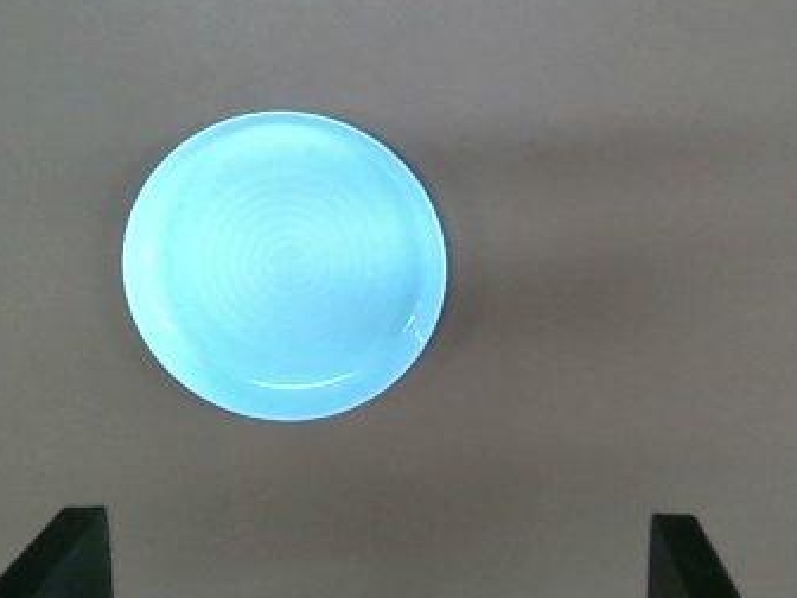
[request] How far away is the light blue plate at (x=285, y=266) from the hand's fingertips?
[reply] 15.3 inches
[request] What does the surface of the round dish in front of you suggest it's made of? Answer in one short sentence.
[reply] It looks like glazed ceramic, though it could be a glossy plastic.
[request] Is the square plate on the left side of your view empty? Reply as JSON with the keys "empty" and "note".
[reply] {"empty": true, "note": "The plate is round, not square."}
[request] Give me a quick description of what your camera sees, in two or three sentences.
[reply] A single round, light blue plate with faint concentric rings lies on a plain grey-brown surface, left of centre in the view. Soft shadows fall across the surface to its right. The dark tips of my gripper show at the two bottom corners.
